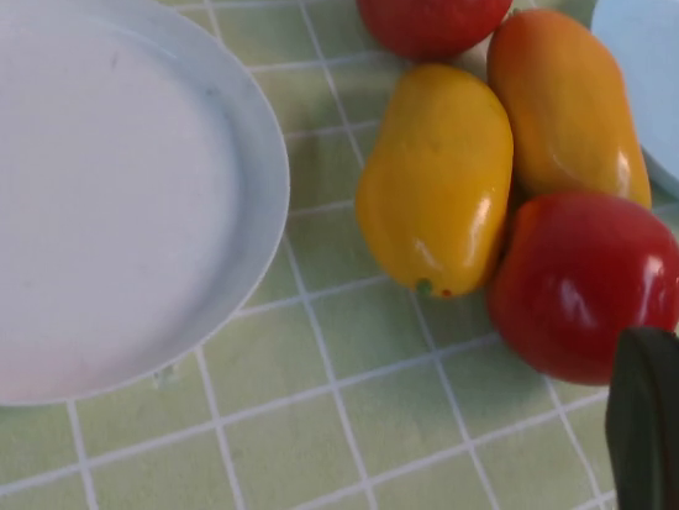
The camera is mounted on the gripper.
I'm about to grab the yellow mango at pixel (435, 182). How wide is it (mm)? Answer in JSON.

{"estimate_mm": 63}

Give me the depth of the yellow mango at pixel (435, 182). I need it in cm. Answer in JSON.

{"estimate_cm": 31.0}

